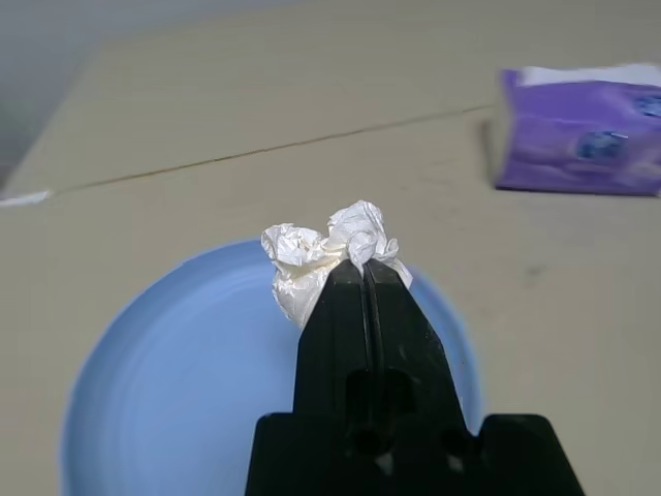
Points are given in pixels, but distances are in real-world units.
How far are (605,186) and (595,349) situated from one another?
0.142 meters

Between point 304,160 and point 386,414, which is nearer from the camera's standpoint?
point 386,414

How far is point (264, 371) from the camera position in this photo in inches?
8.49

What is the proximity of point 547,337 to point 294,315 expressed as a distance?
0.506ft

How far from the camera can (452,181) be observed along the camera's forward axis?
1.107 ft

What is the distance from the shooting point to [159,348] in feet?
0.727

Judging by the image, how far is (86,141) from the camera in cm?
46.2

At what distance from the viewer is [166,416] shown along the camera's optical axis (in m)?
0.195

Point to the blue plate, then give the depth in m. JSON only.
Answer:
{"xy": [175, 382], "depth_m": 0.209}

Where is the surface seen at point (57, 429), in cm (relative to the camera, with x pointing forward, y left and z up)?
(21.0, 14.5, -9.6)

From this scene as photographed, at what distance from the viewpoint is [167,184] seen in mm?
376

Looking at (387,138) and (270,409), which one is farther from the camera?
(387,138)

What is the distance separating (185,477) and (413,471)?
0.156 meters

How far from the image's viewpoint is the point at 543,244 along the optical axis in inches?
10.83

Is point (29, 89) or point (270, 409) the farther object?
point (29, 89)

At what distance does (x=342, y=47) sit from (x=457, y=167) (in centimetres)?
36.5

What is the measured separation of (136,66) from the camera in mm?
645

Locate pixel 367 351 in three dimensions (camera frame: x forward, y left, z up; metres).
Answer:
(0.090, -0.008, -0.023)
